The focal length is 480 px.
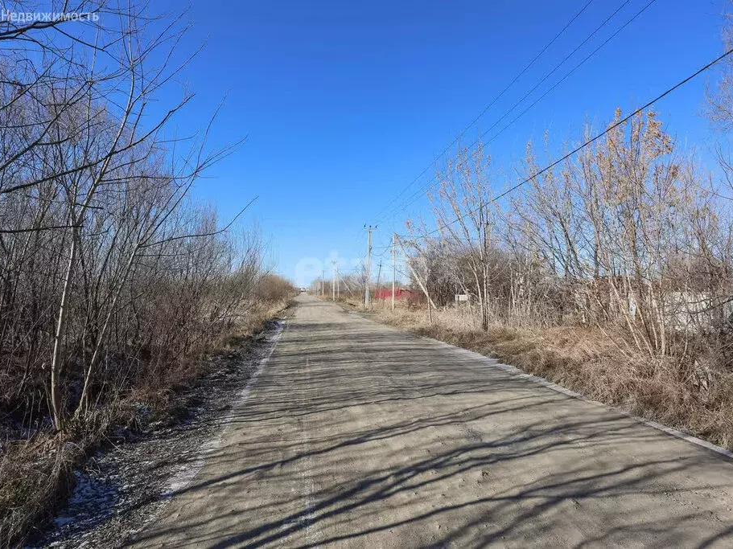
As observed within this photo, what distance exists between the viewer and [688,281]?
7528mm

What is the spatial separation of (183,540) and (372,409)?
372 cm

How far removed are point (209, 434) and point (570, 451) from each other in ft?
13.6

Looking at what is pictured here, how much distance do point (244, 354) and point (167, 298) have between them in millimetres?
4204

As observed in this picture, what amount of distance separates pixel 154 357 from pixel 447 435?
229 inches

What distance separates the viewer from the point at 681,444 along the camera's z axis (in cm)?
509

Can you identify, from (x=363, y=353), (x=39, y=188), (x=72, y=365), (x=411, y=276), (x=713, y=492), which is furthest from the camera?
(x=411, y=276)

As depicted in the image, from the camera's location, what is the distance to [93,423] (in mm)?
5544

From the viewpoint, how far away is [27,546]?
3275 millimetres

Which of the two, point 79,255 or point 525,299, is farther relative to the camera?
point 525,299

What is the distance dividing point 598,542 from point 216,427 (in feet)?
15.5

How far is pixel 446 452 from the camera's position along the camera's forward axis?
485 cm

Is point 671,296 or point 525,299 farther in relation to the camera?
point 525,299

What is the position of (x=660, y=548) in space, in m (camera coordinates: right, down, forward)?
(1.86, 1.74, 3.06)

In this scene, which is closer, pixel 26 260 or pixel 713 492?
pixel 713 492

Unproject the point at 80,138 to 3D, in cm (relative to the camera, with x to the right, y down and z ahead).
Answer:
(-325, -154, 541)

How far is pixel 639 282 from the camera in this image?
7988 millimetres

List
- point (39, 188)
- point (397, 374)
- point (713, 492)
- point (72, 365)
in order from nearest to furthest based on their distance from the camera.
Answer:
point (713, 492), point (39, 188), point (72, 365), point (397, 374)

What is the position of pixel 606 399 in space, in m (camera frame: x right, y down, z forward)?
(3.52, 1.83, 7.08)

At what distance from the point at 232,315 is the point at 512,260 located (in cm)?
1033

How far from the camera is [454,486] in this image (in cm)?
406

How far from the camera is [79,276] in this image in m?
6.28

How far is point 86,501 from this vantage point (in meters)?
4.05
